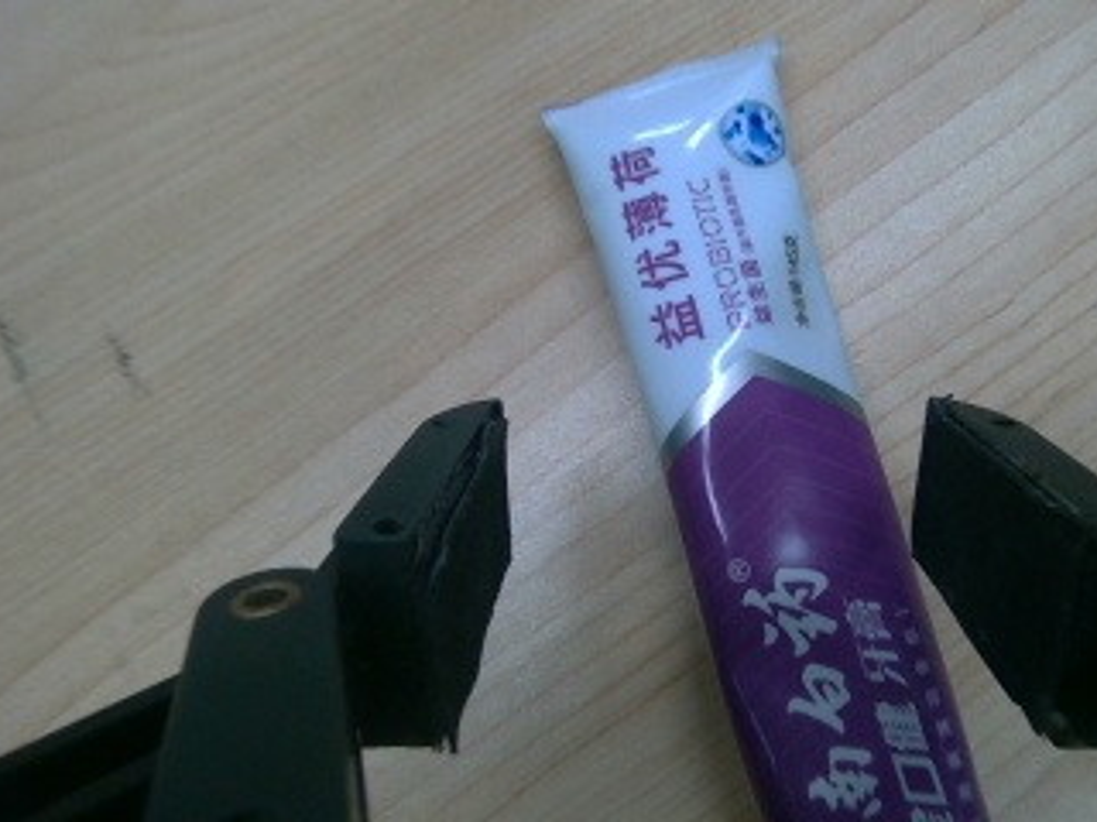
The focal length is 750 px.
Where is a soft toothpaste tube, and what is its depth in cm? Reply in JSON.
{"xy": [834, 676], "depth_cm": 10.9}
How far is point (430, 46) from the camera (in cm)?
16.0
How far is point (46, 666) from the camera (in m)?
0.147
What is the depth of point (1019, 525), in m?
0.077
